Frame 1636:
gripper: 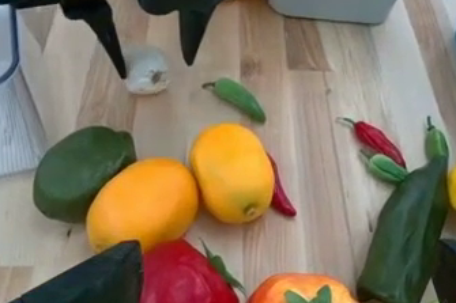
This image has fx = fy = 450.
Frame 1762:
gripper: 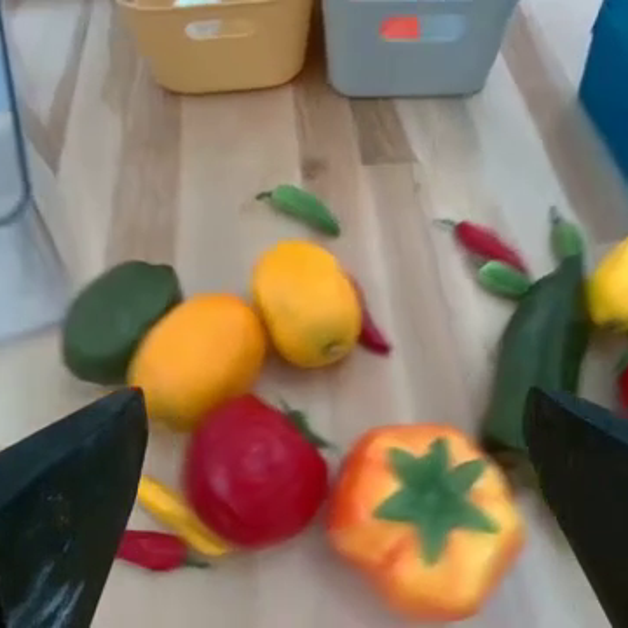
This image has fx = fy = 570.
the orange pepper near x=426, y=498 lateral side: right
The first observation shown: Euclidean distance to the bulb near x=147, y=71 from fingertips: 28.1 cm
